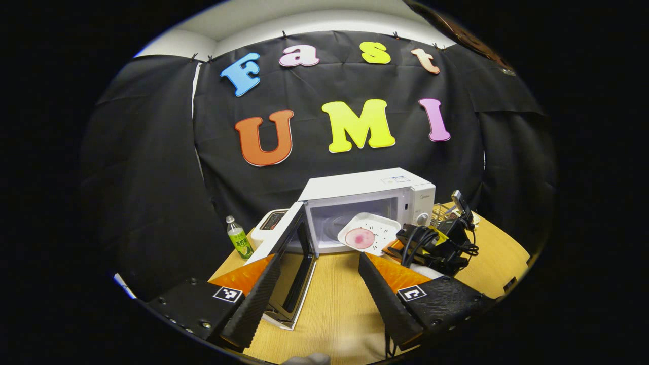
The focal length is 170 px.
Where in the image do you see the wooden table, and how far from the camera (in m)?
(334, 304), 0.283 m

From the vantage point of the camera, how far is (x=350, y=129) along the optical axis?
0.709 m

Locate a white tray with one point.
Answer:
(369, 232)

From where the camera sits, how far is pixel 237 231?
1.470 ft

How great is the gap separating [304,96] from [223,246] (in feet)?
3.230

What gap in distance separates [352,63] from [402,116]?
1.410ft

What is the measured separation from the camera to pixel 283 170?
28.87 inches

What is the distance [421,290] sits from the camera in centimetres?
6.1

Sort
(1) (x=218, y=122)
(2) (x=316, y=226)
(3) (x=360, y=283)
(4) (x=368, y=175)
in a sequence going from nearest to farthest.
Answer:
1. (3) (x=360, y=283)
2. (2) (x=316, y=226)
3. (4) (x=368, y=175)
4. (1) (x=218, y=122)

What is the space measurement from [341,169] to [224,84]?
34.02 inches

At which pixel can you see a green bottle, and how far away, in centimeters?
(238,238), 44.7 centimeters

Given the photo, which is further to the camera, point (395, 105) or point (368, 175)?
point (395, 105)

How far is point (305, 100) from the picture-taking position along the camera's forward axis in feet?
2.230

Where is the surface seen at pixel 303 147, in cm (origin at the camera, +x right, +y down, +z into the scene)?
(-9.1, -19.6, 72.3)

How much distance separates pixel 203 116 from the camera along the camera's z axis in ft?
2.056

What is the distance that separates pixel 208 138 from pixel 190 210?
1.395ft

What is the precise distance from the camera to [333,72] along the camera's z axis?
2.108ft

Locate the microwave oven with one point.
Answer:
[365, 203]

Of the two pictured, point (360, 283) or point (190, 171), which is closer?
point (360, 283)

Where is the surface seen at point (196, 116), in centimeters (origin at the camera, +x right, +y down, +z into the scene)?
(-70.3, -43.3, 61.7)

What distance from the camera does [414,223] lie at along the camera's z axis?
0.406 m

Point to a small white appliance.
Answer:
(271,223)
